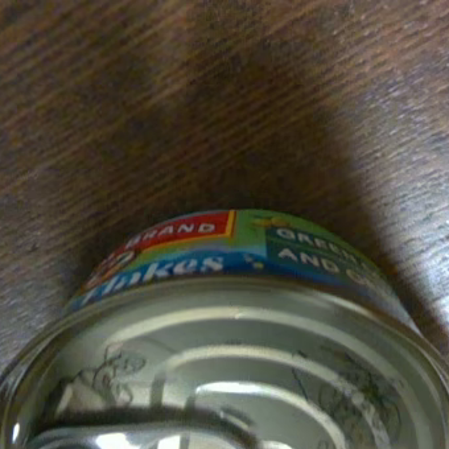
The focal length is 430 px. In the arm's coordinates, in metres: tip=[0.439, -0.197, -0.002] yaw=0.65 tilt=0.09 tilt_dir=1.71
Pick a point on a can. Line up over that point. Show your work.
Can: at (234, 361)
Going straight down, the gripper lands at: (265, 378)
Error right in the picture ≈ -0.006 m
Error up in the picture ≈ 0.026 m
Picture right, in the arm's axes = (cos(yaw), sin(yaw)) = (cos(0.65), sin(0.65)) = (0.796, 0.605)
Picture up, in the arm's axes = (-sin(yaw), cos(yaw)) = (-0.605, 0.796)
Move = error right · picture right + error up · picture up = -0.006 · (0.796, 0.605) + 0.026 · (-0.605, 0.796) = (-0.021, 0.017) m
Target = tip + move = (0.439, -0.197) + (-0.021, 0.017) = (0.418, -0.180) m
Distance to move = √((-0.021)² + 0.017²) = 0.027 m
Lined up before moving (within 0.02 m)? 0.027 ≥ 0.02, so no
